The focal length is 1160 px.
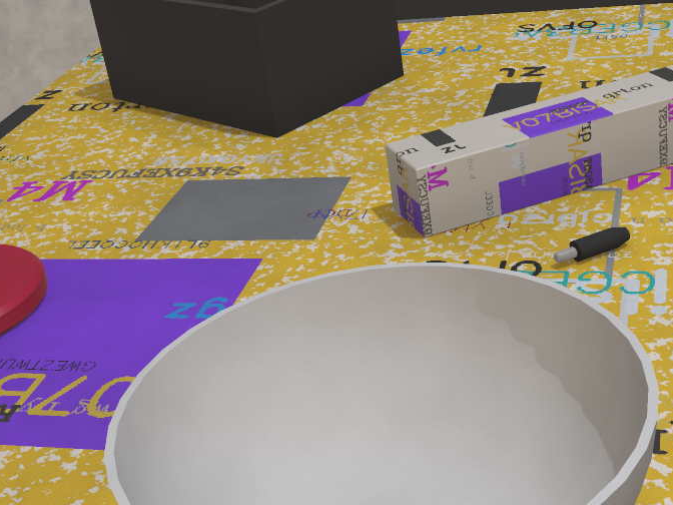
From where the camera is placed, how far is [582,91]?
65.4 centimetres

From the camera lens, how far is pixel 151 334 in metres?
0.562

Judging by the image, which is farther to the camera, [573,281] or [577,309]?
[573,281]

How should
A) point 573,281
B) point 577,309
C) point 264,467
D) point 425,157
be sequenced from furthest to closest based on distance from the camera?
point 425,157 > point 573,281 > point 264,467 > point 577,309

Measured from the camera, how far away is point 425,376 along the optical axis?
1.448 feet

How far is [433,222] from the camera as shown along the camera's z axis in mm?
608

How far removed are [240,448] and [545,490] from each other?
0.110 m

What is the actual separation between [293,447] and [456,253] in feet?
0.623

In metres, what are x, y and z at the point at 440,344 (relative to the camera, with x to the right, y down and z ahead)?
(0.039, 0.035, 0.440)

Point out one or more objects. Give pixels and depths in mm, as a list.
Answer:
- plug (593, 244): 560 mm
- box (559, 146): 616 mm

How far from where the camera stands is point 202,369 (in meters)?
0.419

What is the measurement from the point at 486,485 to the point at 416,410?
0.134ft

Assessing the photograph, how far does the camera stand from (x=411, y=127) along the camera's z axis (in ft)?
2.467

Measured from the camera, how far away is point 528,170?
2.019 feet

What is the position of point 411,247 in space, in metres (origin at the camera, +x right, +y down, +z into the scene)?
(0.039, -0.002, 0.603)

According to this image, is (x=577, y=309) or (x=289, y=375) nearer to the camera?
(x=577, y=309)

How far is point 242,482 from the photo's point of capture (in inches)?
16.41

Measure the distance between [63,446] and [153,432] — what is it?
0.363 feet
